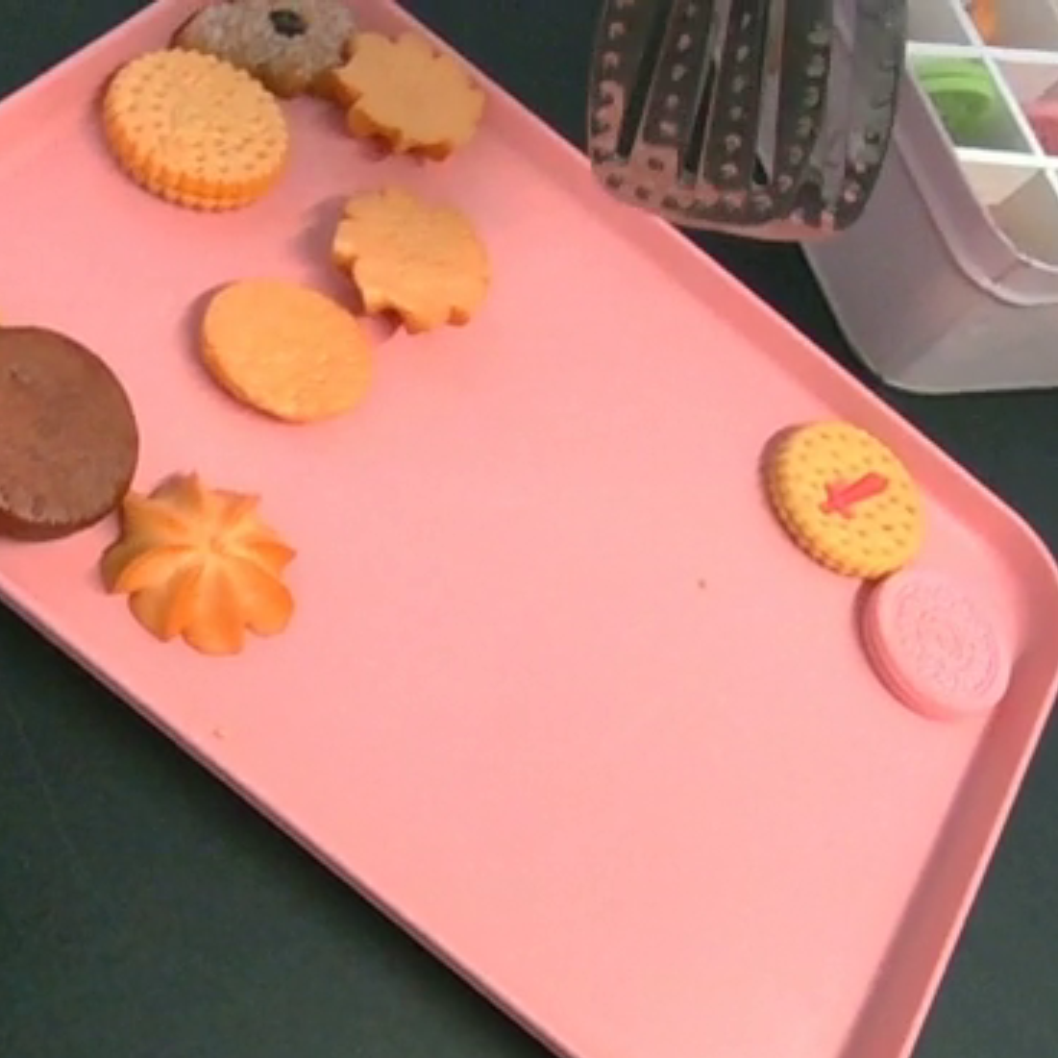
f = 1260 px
If the orange cookie at pixel [410, 252] is nudged a bit to the right in the camera view, does the horizontal gap between it and the dark brown cookie at pixel [36, 439] shrink?
A. no B. yes

A

Relative to the dark brown cookie at pixel [36, 439], is the camera's pointing error a leftward one?
A. no B. yes

A

If a gripper meant to grasp the leftmost of the orange cookie at pixel [410, 252] or the pale pink cookie at pixel [935, 650] in the image slipped onto the other one, which did it end up grasping?
A. the orange cookie B. the pale pink cookie

B

